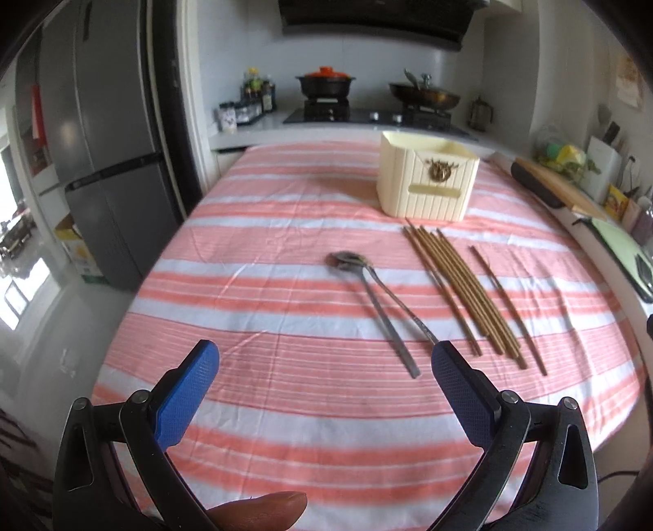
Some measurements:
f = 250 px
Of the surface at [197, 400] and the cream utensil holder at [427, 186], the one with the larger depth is the cream utensil holder at [427, 186].
